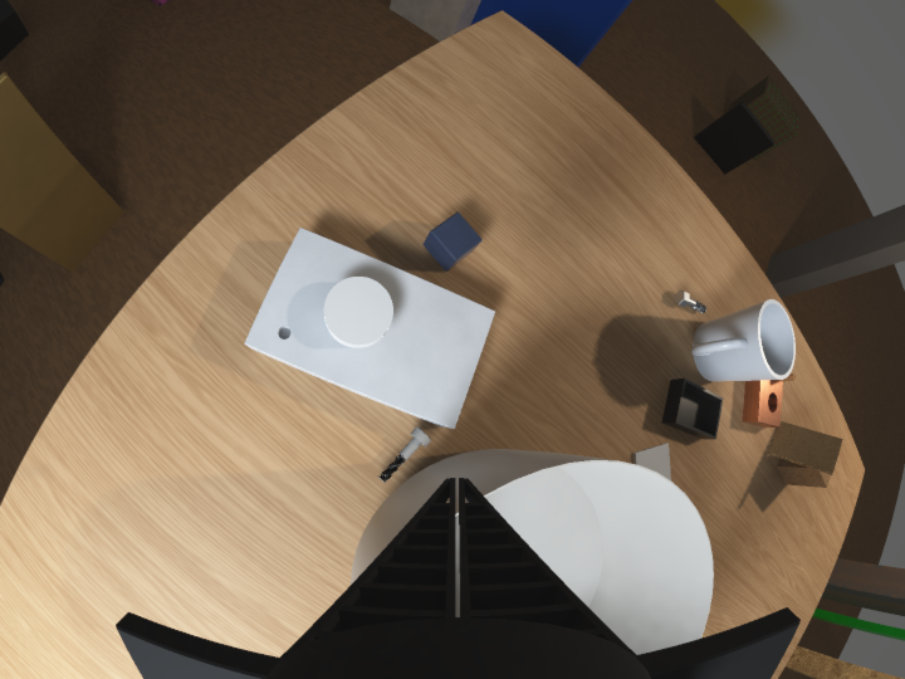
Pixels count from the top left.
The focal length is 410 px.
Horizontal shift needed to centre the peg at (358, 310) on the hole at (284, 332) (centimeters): 5.2 cm
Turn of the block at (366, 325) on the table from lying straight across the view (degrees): 20°
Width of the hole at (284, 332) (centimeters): 0.9 cm
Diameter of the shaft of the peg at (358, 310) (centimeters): 4.6 cm
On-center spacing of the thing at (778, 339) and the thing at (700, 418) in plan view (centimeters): 7.9 cm
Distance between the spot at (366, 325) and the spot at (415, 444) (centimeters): 9.5 cm
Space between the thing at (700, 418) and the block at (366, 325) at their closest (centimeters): 20.9 cm
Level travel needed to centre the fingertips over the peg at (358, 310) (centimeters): 9.9 cm
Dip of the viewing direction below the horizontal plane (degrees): 72°
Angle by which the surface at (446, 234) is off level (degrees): 1°
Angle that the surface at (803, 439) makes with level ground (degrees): 63°
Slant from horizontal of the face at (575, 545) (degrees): 0°
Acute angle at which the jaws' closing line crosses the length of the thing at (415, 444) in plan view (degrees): 47°
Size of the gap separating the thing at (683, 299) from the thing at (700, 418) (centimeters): 7.8 cm
